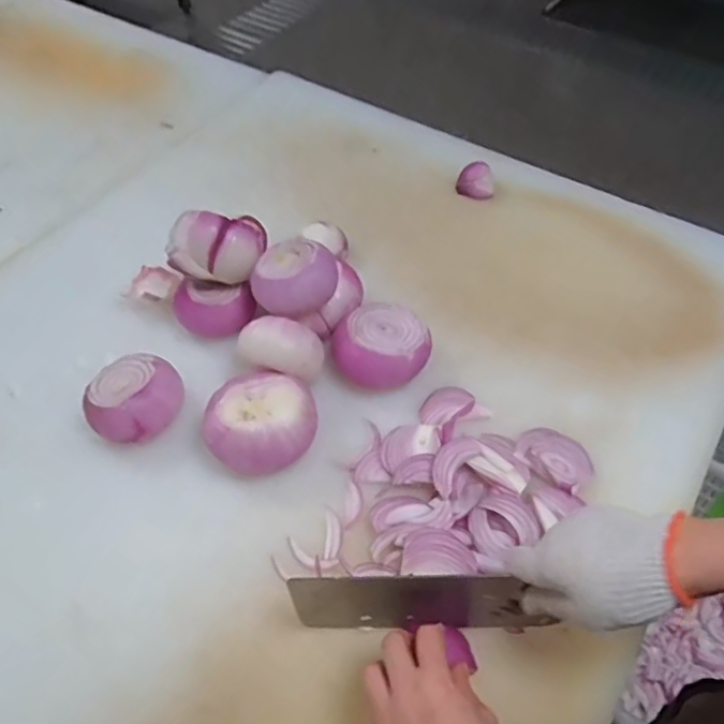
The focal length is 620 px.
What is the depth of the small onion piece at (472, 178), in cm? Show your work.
Endpoints: (477, 160), (476, 200)
True span ≈ 5.2 cm
Span in pixels = √((477 - 476)² + (200 - 160)²) = 40 px
Depth = focal length × true span / span in pixels = 620 × 5.2 / 40 = 80.6 cm
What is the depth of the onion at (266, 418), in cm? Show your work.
Endpoints: (201, 425), (317, 425)
True span ≈ 10.8 cm
Span in pixels = 317 - 201 = 116 px
Depth = focal length × true span / span in pixels = 620 × 10.8 / 116 = 57.7 cm
